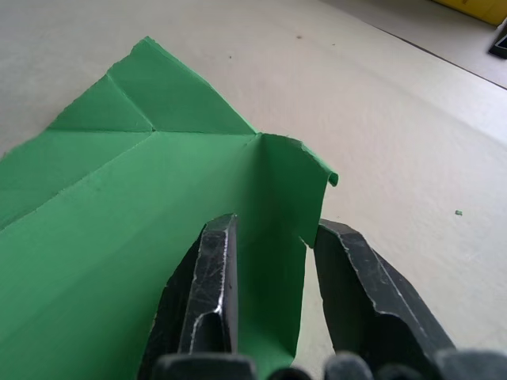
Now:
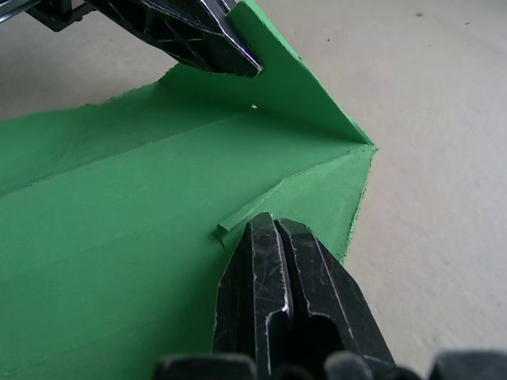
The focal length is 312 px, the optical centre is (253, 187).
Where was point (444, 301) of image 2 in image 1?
hidden
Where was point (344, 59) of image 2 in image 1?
[247, 71]
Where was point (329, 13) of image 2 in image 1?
[229, 33]
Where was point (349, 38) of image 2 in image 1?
[249, 54]
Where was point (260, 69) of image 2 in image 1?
moved
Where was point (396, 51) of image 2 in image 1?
[287, 63]
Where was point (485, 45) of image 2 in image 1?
[350, 58]
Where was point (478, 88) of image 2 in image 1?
[349, 89]
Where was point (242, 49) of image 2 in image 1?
moved
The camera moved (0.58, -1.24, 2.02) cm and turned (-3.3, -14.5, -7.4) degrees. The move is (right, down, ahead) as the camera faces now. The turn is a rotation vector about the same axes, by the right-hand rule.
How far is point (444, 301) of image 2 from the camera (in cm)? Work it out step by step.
Same point in image 1: hidden, so can't triangulate
Depth by eye ≈ 9.8 cm
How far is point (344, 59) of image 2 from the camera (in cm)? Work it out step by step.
Same point in image 1: (247, 71)
Lens distortion: small
Without the rotation = (247, 71) rotated by (3.3, 14.5, 7.4) degrees = (345, 51)
Disparity in y = 51 - 59 = -8 px, too small to triangulate
Depth by eye ≈ 15.9 cm
